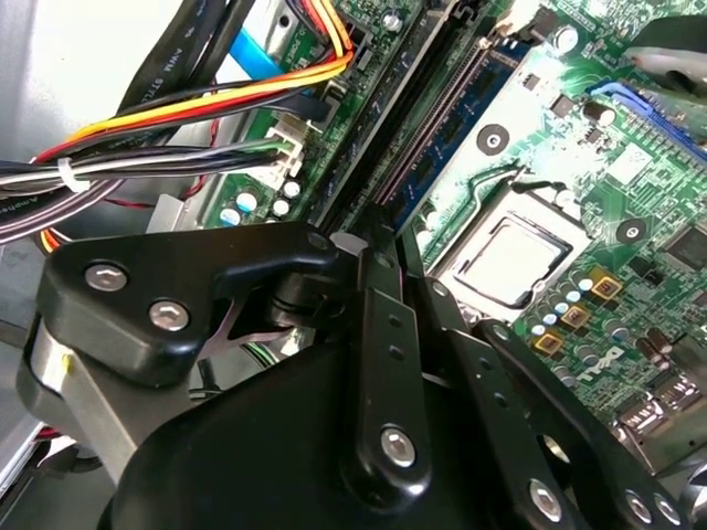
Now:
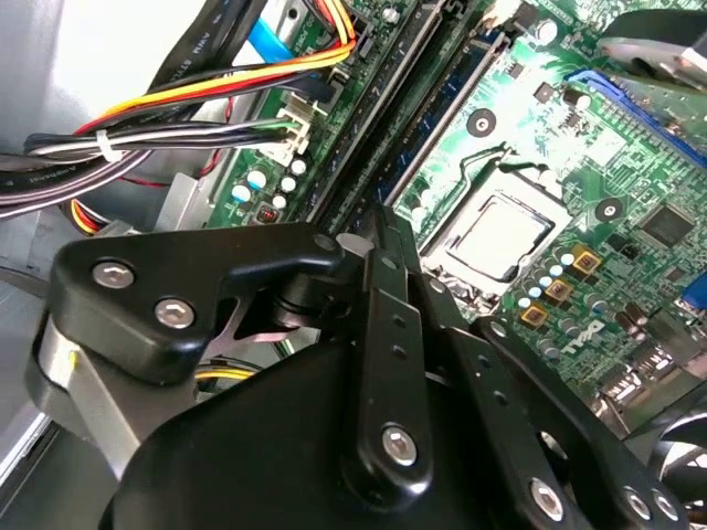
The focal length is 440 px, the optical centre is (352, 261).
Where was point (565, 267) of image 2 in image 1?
[582, 293]
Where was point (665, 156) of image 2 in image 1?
[695, 173]
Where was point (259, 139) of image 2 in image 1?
[246, 163]
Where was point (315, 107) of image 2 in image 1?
[309, 124]
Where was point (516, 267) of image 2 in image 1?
[530, 293]
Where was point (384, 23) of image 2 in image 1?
[385, 32]
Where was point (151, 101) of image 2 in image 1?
[120, 125]
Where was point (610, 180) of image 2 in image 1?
[633, 200]
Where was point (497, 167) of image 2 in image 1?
[510, 186]
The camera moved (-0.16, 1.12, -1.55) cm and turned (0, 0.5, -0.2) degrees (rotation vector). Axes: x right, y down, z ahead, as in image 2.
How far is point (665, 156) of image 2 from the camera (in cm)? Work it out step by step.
In image 1: (695, 173)
Lens distortion: small
Without the rotation = (695, 173) rotated by (0, -0.5, 0.2) degrees = (689, 175)
Shift in x = 689 - 665 = 24 px
Pixels from centre = 689 - 352 = 337 px
Depth = (focal length * move right - pixels from centre * move ahead) / shift = (440 * (-0.16) - 337 * (-1.55)) / 24 = (-70.4 - (-522.35)) / 24 = 451.95 / 24 = 18.8 cm
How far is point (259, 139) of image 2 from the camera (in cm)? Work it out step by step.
In image 1: (246, 163)
Lens distortion: small
Without the rotation = (246, 163) rotated by (0, -0.5, 0.2) degrees = (242, 162)
Shift in y = 162 - 139 = 23 px
Pixels from centre = 162 - 261 = -99 px
Depth = (focal length * move down - pixels from centre * move ahead) / shift = (440 * 1.12 - (-99) * (-1.55)) / 23 = (492.8 - 153.45) / 23 = 339.35 / 23 = 14.8 cm
